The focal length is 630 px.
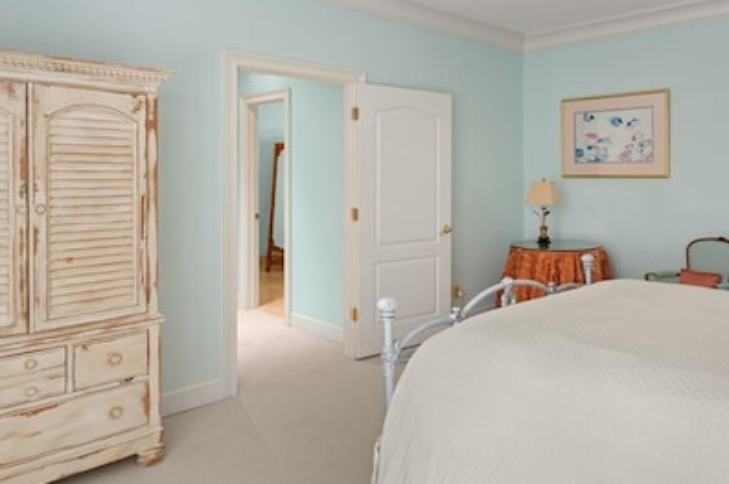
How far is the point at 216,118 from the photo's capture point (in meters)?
3.61

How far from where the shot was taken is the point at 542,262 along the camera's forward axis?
4.50m

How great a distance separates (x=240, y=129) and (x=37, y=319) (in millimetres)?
3689

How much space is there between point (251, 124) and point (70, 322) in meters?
3.70

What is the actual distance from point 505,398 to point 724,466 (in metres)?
0.58

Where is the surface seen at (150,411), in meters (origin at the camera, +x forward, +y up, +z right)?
(2.97, -0.74, -0.93)

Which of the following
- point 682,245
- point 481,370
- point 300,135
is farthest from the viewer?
point 300,135

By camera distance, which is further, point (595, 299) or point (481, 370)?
point (595, 299)

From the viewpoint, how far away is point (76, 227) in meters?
2.72

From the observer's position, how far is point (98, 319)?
2.81m

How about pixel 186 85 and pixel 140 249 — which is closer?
pixel 140 249

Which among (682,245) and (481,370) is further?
(682,245)

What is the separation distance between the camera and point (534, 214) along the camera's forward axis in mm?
5410

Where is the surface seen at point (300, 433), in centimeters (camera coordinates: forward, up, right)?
(326, -94, -30)

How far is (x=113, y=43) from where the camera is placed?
3.22 meters

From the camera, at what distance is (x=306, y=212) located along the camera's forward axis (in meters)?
5.30

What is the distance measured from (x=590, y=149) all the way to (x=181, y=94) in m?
3.16

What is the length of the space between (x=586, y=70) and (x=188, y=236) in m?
3.35

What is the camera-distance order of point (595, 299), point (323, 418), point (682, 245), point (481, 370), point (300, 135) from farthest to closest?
point (300, 135)
point (682, 245)
point (323, 418)
point (595, 299)
point (481, 370)

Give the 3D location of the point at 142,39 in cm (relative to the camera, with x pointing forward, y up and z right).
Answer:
(331, 105, -113)

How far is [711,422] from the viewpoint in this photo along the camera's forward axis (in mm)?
1395

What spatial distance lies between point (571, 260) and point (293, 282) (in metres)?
2.37

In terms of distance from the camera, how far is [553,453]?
1630 millimetres
